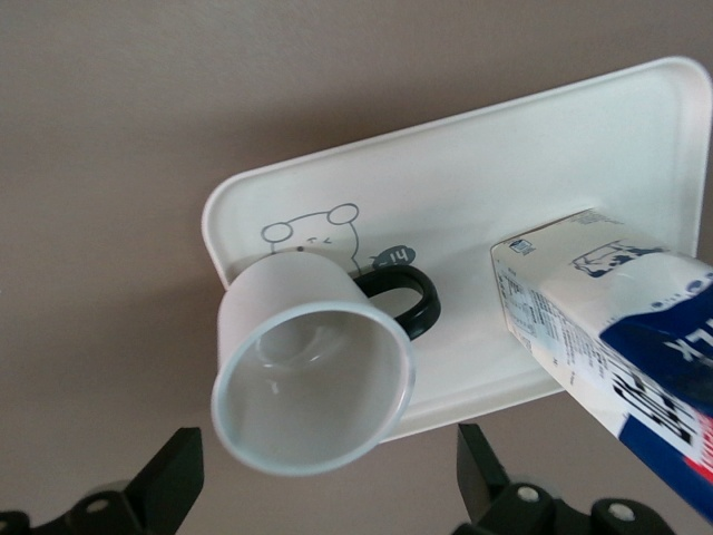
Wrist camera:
<question>Tell me which of point (84, 492) and the white cup sits nearer to the lens.</question>
<answer>white cup</answer>
<question>Distance, point (272, 450) to point (220, 304)? (in centimeters) Number only.</question>
<answer>10</answer>
